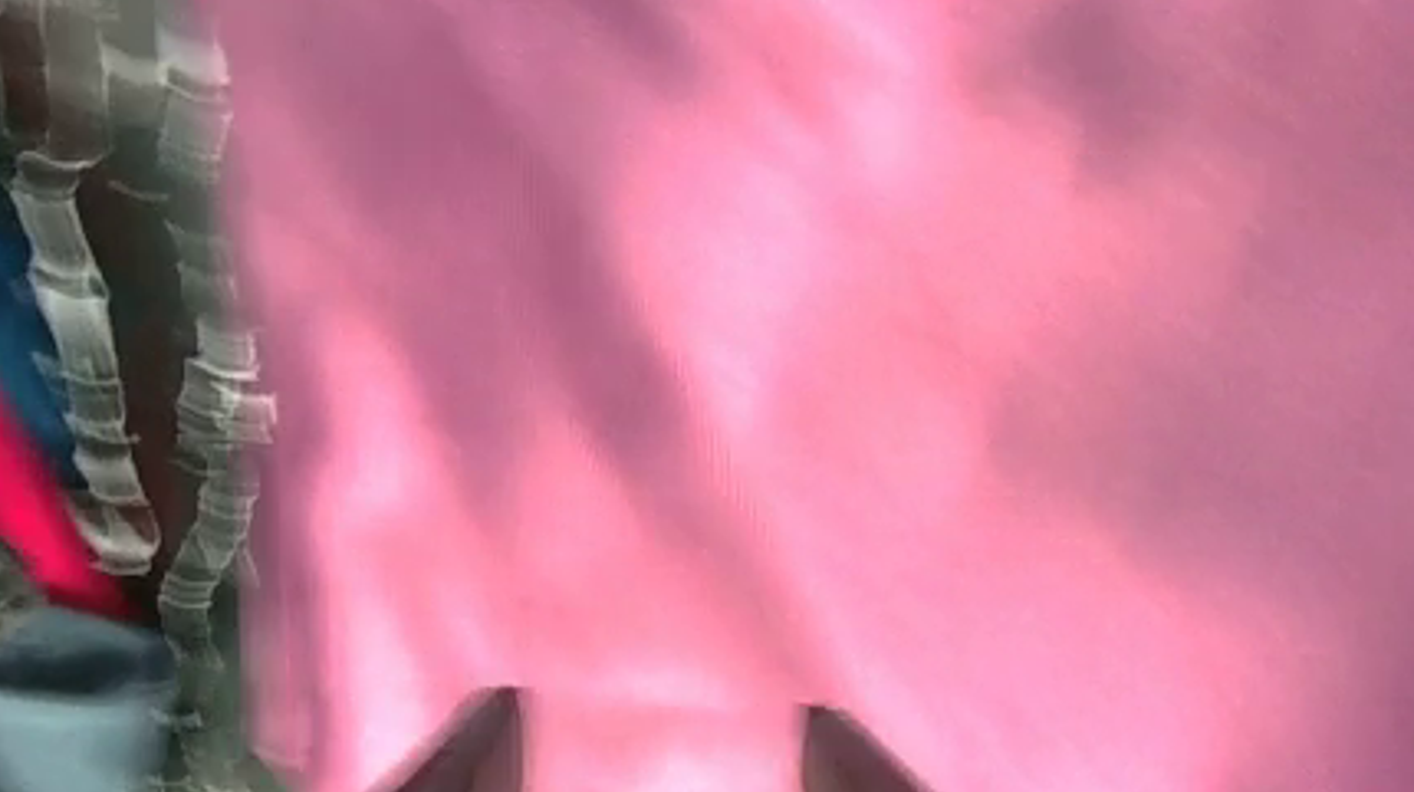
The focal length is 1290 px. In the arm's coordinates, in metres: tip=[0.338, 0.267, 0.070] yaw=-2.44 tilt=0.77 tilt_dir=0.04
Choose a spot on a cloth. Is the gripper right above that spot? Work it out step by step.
Cloth: pixel (1037, 267)
Going straight down, the gripper lands at: (887, 565)
Offset right in the image ≈ 0.019 m
Offset up in the image ≈ 0.047 m
Image right, in the arm's axes = (cos(yaw), sin(yaw)) = (cos(-2.44), sin(-2.44)) = (-0.764, -0.645)
Image up, in the arm's axes = (-sin(yaw), cos(yaw)) = (0.645, -0.764)
Move = offset right * image right + offset up * image up = 0.019 * (-0.764, -0.645) + 0.047 * (0.645, -0.764) = (0.016, -0.048) m
Goal = tip + move = (0.338, 0.267) + (0.016, -0.048) = (0.354, 0.219) m
Distance to move = sqrt(0.016^2 + (-0.048)^2) = 0.051 m
Lined up (within 0.02 m)? 0.051 >= 0.02, so no
